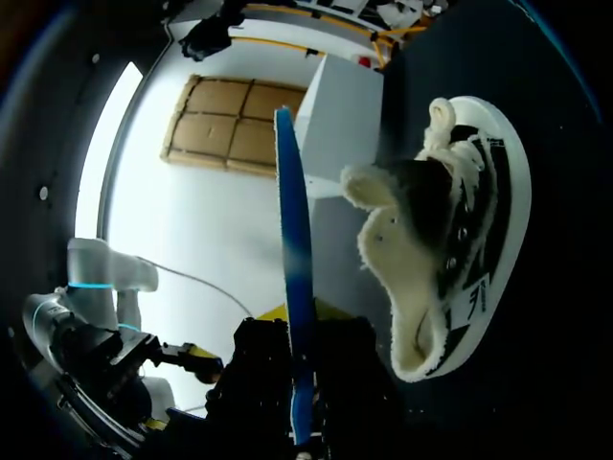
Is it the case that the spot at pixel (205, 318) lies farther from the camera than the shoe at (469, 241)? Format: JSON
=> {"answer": true}
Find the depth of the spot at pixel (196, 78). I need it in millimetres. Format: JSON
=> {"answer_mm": 1194}
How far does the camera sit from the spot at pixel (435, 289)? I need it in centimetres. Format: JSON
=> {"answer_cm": 8.4}
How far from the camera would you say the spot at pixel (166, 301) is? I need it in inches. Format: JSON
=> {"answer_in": 54.9}
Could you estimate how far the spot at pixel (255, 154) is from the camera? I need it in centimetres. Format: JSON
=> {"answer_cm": 135.8}
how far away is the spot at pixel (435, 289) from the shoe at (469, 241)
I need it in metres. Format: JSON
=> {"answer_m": 0.037}
